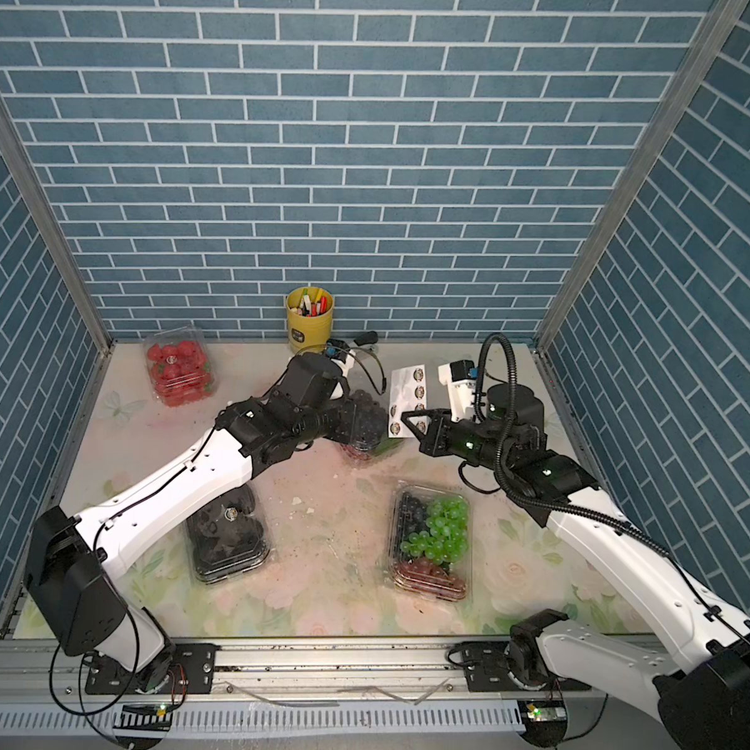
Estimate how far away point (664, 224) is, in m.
0.858
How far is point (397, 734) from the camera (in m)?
0.701
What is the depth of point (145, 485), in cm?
47.0
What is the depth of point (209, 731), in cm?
70.6
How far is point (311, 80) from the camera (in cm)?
79.4
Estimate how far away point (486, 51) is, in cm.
76.4
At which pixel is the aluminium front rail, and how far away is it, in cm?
(410, 665), 76.8 cm
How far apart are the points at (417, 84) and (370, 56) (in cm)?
9.5
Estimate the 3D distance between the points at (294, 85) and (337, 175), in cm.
18.2
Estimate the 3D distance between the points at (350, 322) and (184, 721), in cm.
91.4
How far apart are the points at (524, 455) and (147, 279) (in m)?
0.917
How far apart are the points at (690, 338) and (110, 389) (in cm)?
120.1
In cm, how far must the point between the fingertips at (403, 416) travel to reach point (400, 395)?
3.6
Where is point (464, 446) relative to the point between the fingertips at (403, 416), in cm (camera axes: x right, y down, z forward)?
6.4, 3.5, -11.4
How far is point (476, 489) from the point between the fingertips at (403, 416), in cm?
17.3
